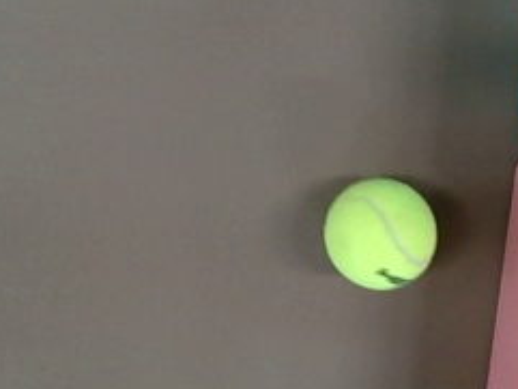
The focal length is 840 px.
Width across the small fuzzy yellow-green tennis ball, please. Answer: 6.5 cm
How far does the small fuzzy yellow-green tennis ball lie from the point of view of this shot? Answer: 48.4 cm
